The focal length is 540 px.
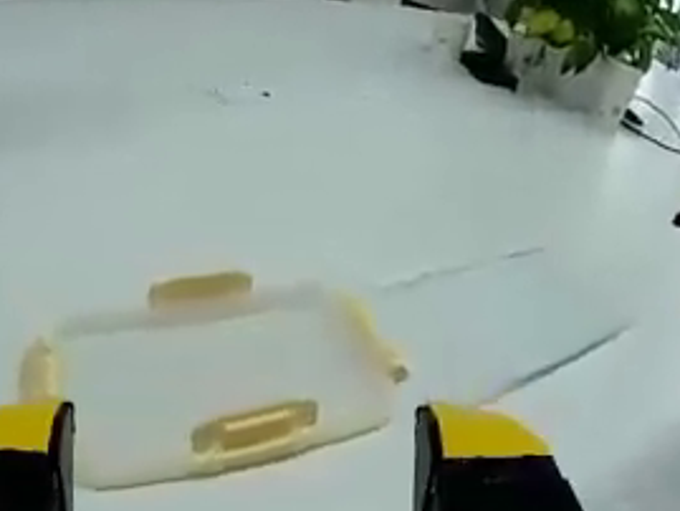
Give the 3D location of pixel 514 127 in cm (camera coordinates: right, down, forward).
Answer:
(24.5, -16.5, 69.8)

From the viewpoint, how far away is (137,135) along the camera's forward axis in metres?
0.471

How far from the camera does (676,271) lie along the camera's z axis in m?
0.476

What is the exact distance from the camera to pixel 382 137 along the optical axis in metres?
0.578

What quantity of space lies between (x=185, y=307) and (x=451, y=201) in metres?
0.278

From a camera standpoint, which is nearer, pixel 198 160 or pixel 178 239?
pixel 178 239

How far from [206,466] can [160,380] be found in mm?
58

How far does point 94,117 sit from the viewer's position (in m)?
0.481

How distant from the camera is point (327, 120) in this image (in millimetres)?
583

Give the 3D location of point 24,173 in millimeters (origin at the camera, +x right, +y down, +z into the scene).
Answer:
(-258, -61, 381)

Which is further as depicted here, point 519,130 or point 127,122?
point 519,130

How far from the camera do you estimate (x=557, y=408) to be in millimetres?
311

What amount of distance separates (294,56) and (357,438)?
2.038 ft

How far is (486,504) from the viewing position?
8.2 cm

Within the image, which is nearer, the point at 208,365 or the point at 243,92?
the point at 208,365

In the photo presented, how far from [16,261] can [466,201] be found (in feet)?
1.271

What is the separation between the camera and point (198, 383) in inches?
10.75

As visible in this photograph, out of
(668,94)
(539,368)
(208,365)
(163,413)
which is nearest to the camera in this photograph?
(163,413)

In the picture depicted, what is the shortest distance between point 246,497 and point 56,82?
0.519 m

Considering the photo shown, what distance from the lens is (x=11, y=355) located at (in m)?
0.249

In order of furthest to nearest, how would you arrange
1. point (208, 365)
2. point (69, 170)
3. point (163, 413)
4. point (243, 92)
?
1. point (243, 92)
2. point (69, 170)
3. point (208, 365)
4. point (163, 413)

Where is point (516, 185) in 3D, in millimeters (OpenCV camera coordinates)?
(191, -67, 548)

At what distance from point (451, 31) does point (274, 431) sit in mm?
848
